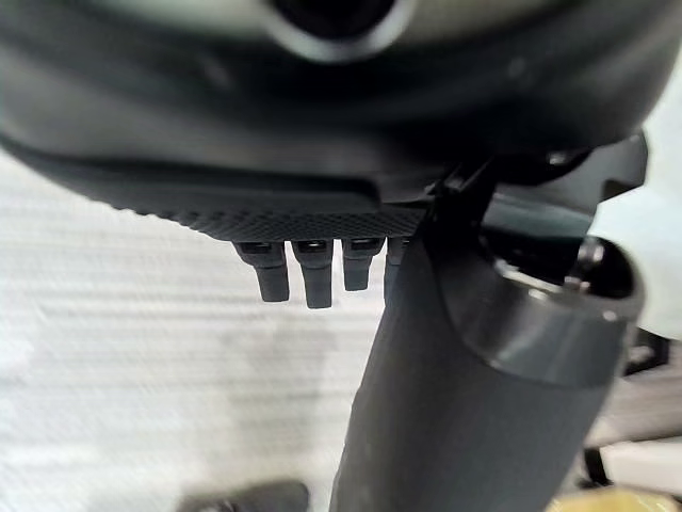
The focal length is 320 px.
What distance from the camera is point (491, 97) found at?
4.9 centimetres

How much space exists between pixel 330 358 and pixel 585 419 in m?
0.530

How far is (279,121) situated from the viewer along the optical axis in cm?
5.2

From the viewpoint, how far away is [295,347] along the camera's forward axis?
55.7 cm

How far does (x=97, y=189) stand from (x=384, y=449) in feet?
0.273

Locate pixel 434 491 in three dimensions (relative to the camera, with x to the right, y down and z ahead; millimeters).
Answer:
(17, 49, 72)

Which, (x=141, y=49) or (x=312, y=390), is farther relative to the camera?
(x=312, y=390)

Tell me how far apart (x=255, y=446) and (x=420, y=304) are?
0.562m

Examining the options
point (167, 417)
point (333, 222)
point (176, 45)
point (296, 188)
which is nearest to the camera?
point (176, 45)

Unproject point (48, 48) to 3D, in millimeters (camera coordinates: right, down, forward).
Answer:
(-40, -29, 42)

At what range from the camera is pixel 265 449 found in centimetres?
52.4

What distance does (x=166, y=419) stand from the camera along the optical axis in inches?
19.85

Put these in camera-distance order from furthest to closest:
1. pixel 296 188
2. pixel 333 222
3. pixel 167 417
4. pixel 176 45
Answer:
pixel 167 417 > pixel 333 222 > pixel 296 188 > pixel 176 45

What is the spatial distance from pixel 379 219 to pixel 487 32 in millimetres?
47

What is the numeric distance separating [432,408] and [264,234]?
63 millimetres

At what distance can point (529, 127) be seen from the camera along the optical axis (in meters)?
0.053

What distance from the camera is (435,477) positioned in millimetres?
71

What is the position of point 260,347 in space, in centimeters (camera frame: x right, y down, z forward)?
(-16.1, 13.1, 54.7)

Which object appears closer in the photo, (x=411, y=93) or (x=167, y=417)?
(x=411, y=93)

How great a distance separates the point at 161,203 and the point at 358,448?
77 mm

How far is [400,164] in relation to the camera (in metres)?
0.060

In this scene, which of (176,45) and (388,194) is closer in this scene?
(176,45)

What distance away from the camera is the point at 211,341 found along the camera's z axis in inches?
21.04
